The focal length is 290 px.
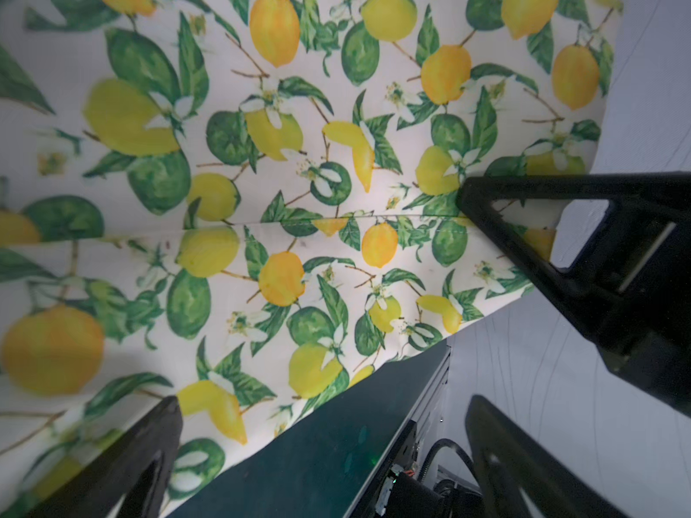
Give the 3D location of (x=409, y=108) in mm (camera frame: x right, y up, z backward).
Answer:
(30, 68, -141)

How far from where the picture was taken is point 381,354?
16.9 cm

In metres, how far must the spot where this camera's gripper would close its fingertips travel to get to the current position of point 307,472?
0.171

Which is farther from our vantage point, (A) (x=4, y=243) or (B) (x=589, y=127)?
(B) (x=589, y=127)

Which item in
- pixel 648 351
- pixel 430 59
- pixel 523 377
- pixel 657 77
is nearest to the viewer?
pixel 648 351

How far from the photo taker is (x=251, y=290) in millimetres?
121

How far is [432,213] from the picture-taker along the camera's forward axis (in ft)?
0.529

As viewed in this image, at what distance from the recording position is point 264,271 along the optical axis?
124mm

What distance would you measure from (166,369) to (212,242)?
46 mm

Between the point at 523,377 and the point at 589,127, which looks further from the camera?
the point at 523,377

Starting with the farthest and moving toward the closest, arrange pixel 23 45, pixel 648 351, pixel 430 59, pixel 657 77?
pixel 657 77
pixel 430 59
pixel 648 351
pixel 23 45

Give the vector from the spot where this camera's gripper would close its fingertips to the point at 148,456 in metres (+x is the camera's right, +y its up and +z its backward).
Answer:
(-0.044, -0.001, 0.020)

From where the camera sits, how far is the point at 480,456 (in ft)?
0.307

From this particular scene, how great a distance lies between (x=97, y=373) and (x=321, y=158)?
0.111m

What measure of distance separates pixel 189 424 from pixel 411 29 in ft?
0.595

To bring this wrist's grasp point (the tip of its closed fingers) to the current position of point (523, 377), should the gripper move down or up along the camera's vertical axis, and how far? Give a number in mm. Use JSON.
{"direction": "down", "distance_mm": 152}

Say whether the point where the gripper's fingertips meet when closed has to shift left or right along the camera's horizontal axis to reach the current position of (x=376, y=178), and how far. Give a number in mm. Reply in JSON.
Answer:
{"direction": "right", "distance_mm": 24}

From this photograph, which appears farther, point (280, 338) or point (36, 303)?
point (280, 338)

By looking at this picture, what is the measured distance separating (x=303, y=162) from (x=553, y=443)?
679 mm

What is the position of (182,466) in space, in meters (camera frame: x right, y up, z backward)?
(-0.061, -0.073, -0.106)

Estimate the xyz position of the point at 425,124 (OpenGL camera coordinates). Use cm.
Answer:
(3.9, 6.2, -14.6)

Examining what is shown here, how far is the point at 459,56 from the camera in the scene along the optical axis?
0.454 ft

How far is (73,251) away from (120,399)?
4.8 cm

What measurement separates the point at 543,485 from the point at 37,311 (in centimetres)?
13.5

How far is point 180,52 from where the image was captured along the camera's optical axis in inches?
3.56

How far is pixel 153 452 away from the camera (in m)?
0.077

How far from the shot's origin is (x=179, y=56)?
9.0 cm
